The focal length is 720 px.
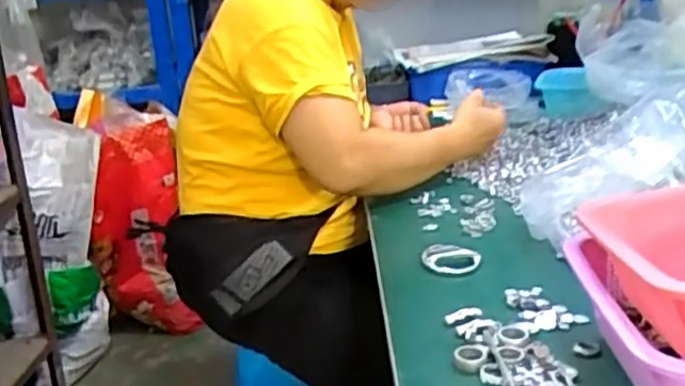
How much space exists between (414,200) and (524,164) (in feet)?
0.660

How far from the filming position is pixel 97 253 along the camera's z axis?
203.6cm

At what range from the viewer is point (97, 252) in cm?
203.1

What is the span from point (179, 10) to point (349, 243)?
5.437 ft

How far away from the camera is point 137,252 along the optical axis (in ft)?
6.694

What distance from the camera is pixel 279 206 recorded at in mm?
1036

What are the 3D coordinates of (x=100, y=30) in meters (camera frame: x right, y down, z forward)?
(-0.903, -0.608, 2.682)

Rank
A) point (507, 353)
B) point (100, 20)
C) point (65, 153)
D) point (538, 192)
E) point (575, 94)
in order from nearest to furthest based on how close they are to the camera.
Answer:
point (507, 353) → point (538, 192) → point (575, 94) → point (65, 153) → point (100, 20)

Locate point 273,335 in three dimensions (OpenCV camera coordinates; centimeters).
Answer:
(-10.4, 21.5, 108.3)

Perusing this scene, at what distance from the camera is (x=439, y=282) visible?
0.724m

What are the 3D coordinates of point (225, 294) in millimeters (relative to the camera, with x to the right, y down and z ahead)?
(-163, 142, 1003)

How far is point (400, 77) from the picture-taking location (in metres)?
1.537

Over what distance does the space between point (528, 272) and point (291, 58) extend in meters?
0.398

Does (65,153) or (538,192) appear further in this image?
(65,153)

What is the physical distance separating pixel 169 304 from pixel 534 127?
1245mm

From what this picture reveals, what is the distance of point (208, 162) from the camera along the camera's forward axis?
3.377 feet

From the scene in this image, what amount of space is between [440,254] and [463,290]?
0.247 ft

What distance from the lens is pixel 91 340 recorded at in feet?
6.207

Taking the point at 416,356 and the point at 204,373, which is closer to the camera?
the point at 416,356

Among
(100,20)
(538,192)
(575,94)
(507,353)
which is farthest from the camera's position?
(100,20)

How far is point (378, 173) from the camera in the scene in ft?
3.216

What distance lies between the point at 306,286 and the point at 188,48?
1.756 meters

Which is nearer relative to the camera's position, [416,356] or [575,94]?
[416,356]
